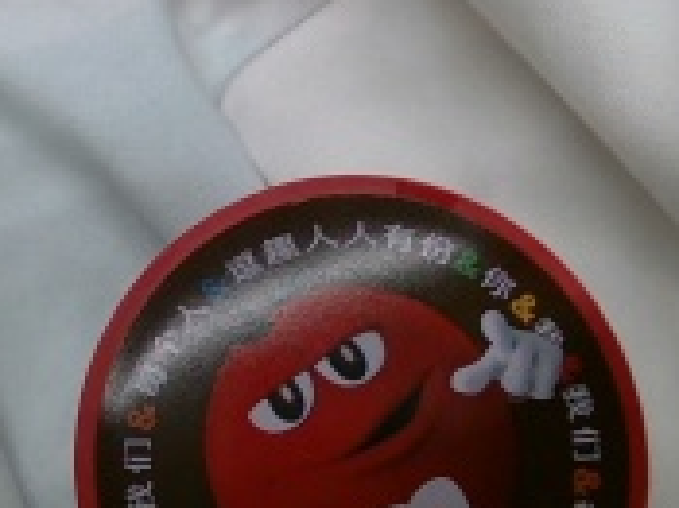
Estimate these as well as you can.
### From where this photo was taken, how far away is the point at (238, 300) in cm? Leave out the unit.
9.4

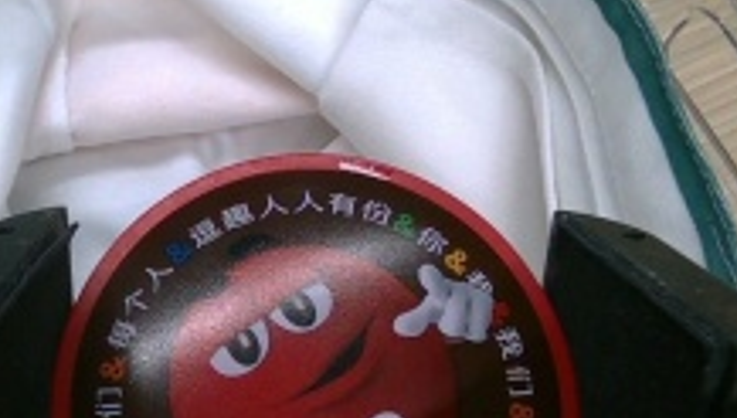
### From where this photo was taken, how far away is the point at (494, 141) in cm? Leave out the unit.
23.8

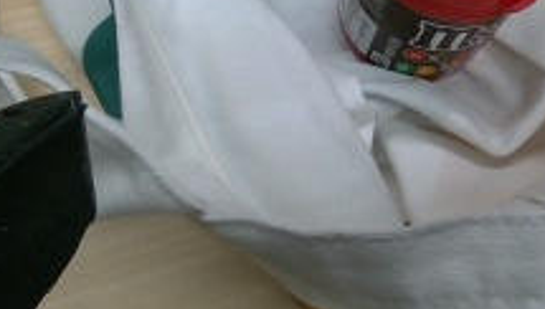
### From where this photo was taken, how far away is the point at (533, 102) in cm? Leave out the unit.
21.0

